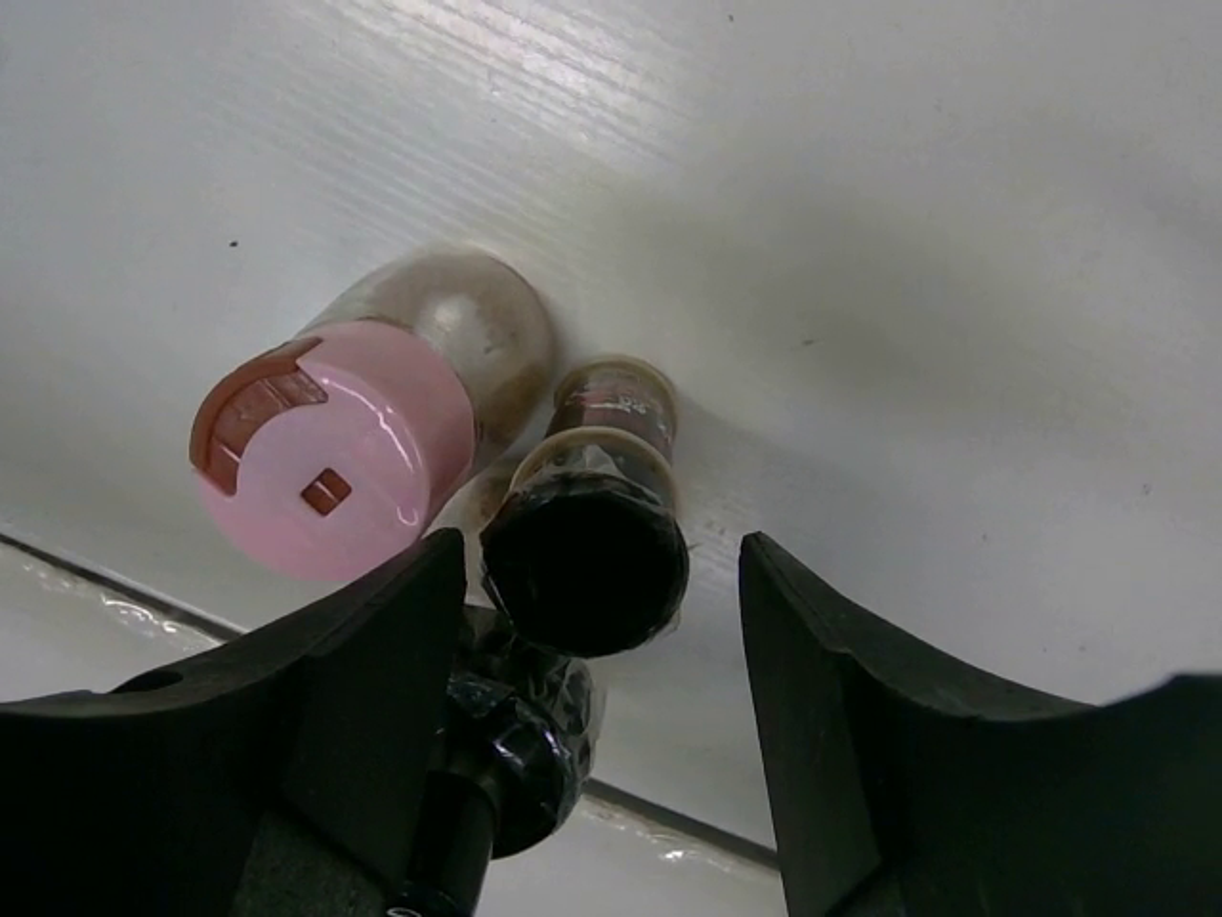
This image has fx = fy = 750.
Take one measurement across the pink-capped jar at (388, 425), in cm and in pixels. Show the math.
True size ≈ 4.5 cm
Edges: (315, 322), (443, 502)
Size in the image = √((443 - 315)² + (502 - 322)²) = 221 px
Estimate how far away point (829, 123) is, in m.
0.208
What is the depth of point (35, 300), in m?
0.239
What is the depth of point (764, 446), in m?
0.244
